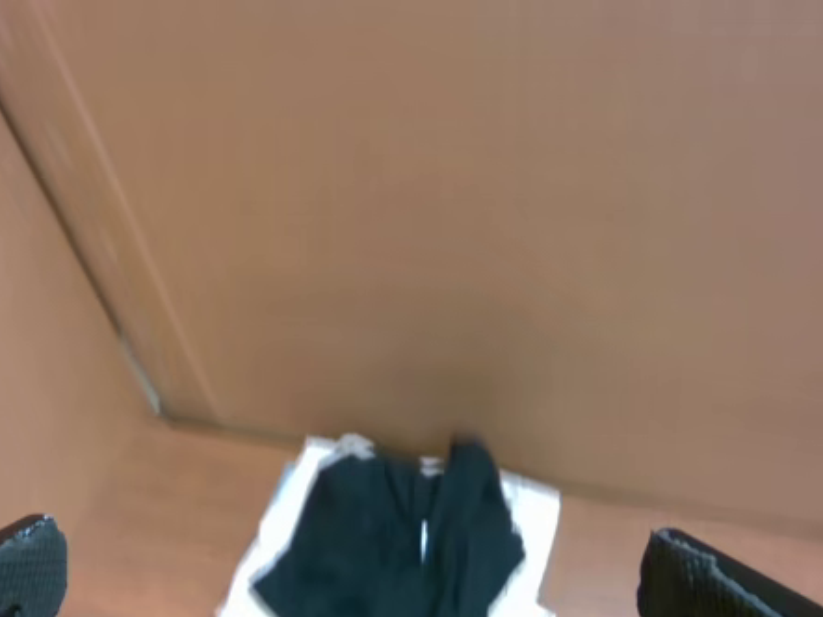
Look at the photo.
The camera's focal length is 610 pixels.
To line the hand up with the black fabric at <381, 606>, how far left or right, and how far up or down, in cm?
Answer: 2.0 centimeters right, 34.6 centimeters down
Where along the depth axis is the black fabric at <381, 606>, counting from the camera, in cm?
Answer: 49.6 centimeters
